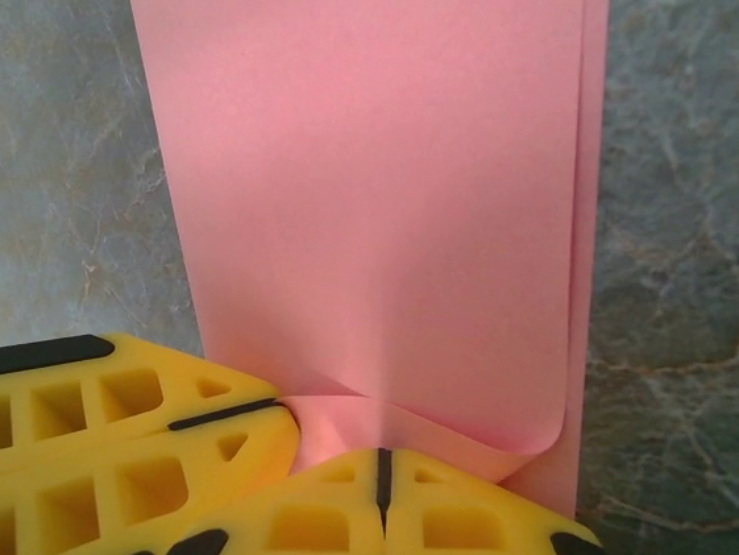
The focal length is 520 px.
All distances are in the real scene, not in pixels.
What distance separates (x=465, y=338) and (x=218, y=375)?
0.056 metres

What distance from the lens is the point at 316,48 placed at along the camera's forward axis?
0.080 meters

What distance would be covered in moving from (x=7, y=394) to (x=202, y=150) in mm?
58

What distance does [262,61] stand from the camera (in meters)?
0.089

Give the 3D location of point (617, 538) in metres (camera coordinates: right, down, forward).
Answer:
(0.032, 0.034, 0.065)

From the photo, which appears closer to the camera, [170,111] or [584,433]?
[584,433]

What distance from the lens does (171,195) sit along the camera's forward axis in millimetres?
124

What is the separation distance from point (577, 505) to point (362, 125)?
0.203 feet

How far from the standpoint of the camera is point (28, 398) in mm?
91

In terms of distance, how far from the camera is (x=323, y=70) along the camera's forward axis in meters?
0.080

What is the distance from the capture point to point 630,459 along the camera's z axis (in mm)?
61

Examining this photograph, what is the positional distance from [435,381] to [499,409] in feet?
0.038

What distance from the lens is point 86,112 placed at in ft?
0.487

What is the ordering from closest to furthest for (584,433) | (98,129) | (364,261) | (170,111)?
(584,433)
(364,261)
(170,111)
(98,129)

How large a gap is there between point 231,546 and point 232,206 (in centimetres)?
6.7

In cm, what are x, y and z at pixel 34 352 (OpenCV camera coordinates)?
(-6.3, 1.4, 9.9)

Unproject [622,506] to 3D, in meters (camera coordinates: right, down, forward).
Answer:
(0.032, 0.029, 0.064)

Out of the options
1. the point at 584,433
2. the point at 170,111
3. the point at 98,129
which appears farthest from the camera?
the point at 98,129

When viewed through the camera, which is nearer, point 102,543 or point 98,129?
point 102,543

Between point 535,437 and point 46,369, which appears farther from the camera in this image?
point 46,369

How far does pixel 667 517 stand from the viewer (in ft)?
0.196

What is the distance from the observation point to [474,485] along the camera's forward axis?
0.244 feet

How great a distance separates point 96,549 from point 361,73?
0.078 meters
